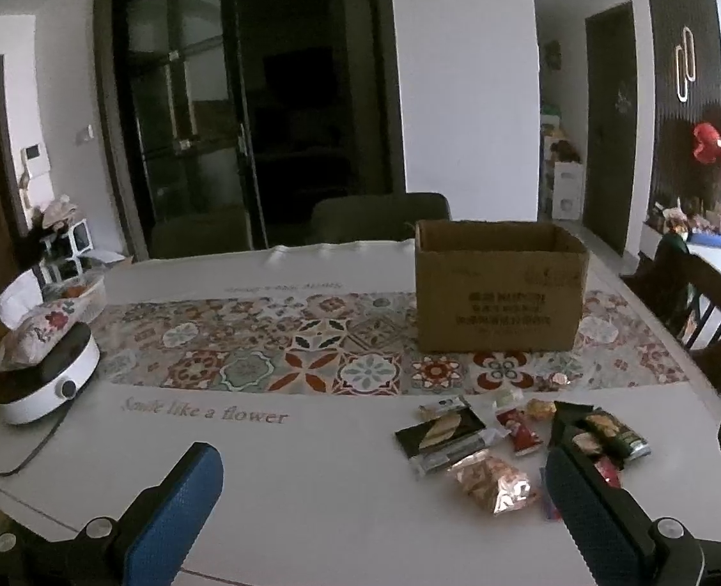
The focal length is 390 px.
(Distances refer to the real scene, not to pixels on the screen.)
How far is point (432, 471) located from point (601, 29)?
12.214 feet

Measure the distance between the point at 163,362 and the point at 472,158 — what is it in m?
1.446

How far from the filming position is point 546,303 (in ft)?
1.565

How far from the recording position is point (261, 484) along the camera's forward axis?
0.362 metres

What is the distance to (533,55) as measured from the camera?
4.364 feet

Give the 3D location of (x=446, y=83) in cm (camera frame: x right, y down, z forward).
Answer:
(34.0, -88.2, 144.5)

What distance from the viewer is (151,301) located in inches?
32.88

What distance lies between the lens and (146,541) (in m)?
0.064

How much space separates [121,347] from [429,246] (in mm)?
598

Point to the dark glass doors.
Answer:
[236, 124]

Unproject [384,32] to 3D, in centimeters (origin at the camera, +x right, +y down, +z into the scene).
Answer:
(8.1, -109.5, 137.9)

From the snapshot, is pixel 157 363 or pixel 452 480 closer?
pixel 452 480

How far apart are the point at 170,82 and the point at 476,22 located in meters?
1.486

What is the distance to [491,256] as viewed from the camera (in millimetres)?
462

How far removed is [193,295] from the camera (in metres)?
0.830

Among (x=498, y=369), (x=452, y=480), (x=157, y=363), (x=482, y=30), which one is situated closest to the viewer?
(x=452, y=480)

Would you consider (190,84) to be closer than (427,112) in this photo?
No

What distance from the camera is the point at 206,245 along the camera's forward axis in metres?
1.098
